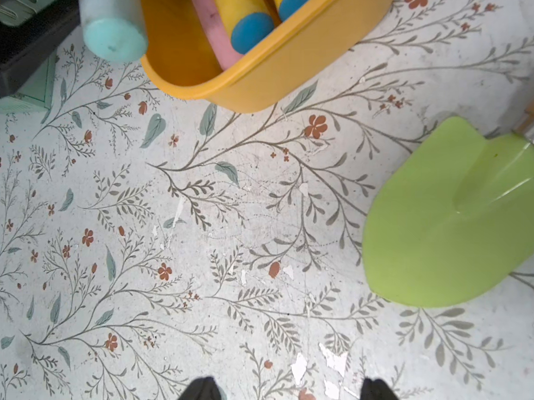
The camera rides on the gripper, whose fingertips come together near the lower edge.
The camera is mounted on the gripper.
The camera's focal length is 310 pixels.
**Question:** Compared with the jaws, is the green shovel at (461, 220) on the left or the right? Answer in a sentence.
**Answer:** To grasp the green shovel at (461, 220), the jaws have to slide right.

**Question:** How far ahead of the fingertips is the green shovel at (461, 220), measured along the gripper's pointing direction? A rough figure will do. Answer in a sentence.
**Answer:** The remaining forward travel before the fingers are even with the green shovel at (461, 220) is 9 cm.

